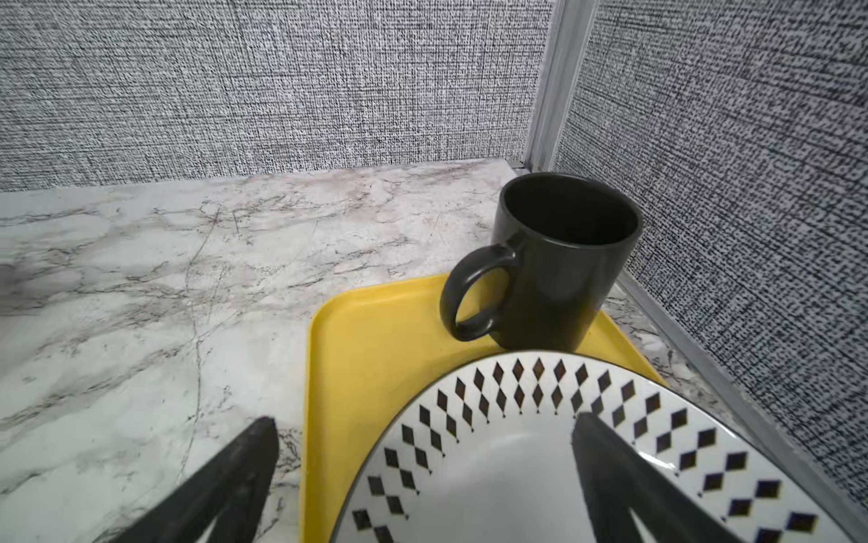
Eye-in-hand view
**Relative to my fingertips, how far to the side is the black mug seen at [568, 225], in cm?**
right: 11.0 centimeters

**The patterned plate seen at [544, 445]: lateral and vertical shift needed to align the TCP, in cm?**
right: 6.7 centimeters and down: 7.3 centimeters

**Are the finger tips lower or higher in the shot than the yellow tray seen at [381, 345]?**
lower

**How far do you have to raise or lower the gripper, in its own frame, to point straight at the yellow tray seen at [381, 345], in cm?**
down: 6.2 centimeters

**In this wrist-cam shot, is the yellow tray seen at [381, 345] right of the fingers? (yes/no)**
no

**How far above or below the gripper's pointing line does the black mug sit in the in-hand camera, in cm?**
up: 0.8 centimeters

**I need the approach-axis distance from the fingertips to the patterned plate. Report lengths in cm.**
4.7 centimeters

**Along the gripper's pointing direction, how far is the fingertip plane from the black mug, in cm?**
16.1 centimeters

